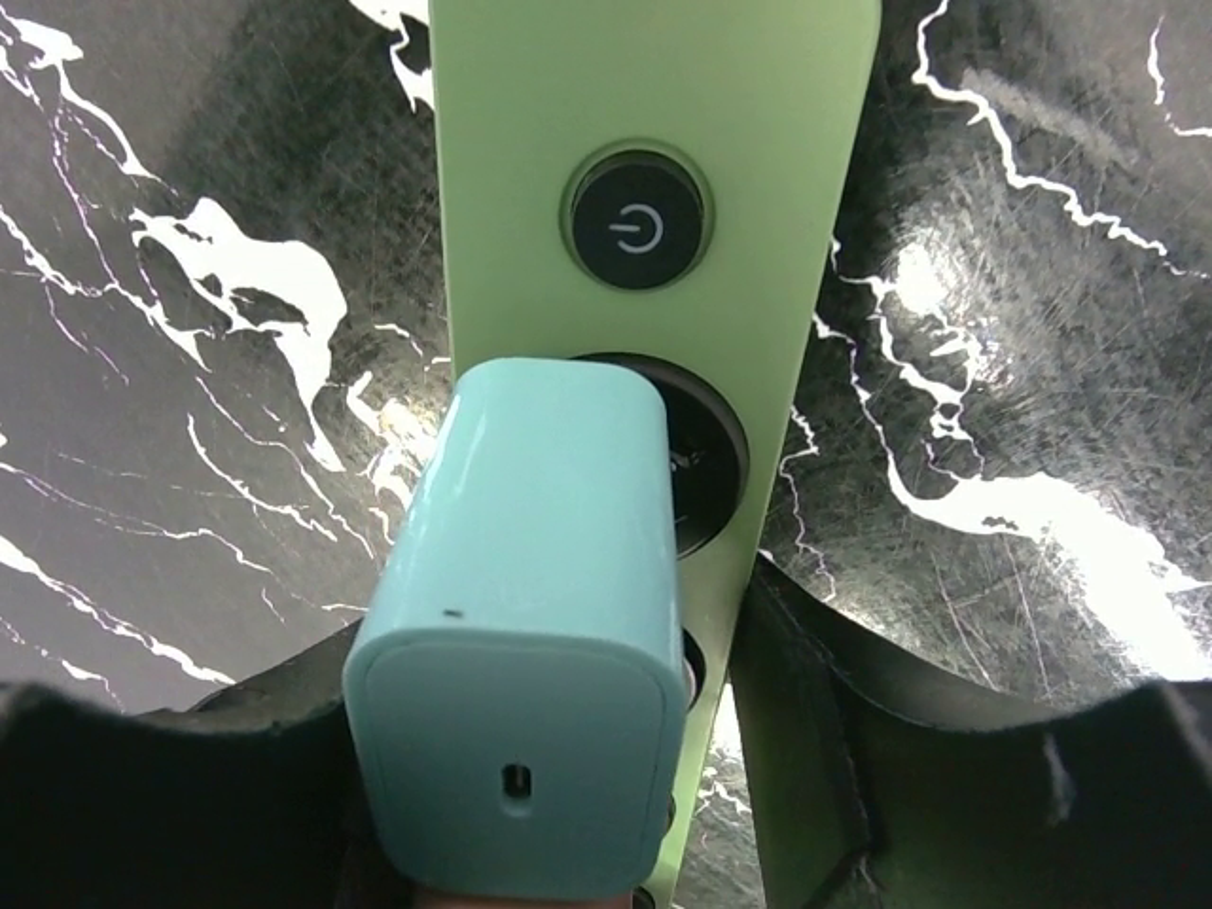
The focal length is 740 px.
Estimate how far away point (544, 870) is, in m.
0.08
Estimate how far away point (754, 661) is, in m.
0.11
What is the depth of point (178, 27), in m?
0.11
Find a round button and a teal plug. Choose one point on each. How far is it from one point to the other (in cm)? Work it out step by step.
Round button: pixel (637, 207), depth ≈ 8.7 cm
Teal plug: pixel (516, 682), depth ≈ 6.5 cm
Difference in the image plane ≈ 5.1 cm
Depth difference = 8.7 - 6.5 = 2.2 cm
Total distance = sqrt(difference in the image plane^2 + depth difference^2) = sqrt(5.1^2 + 2.2^2) = 5.6 cm
